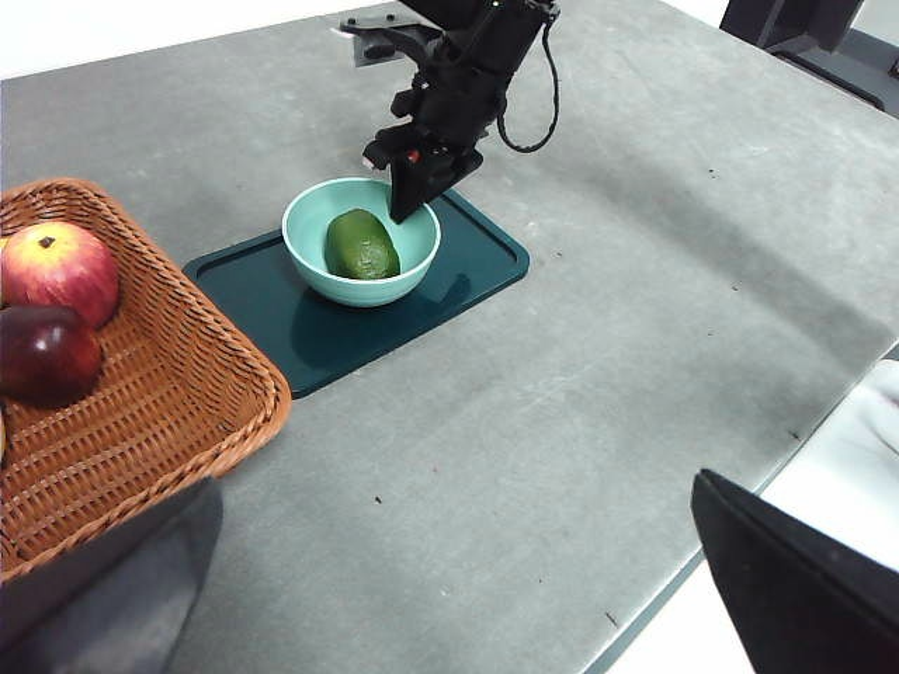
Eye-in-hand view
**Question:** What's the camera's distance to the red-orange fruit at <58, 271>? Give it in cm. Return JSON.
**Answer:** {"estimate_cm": 41.3}

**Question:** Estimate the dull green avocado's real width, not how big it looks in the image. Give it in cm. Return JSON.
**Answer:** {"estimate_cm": 5.3}

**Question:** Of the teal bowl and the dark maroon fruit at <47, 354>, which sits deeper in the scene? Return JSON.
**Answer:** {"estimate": "teal bowl"}

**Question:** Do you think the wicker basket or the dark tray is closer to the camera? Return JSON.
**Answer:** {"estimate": "wicker basket"}

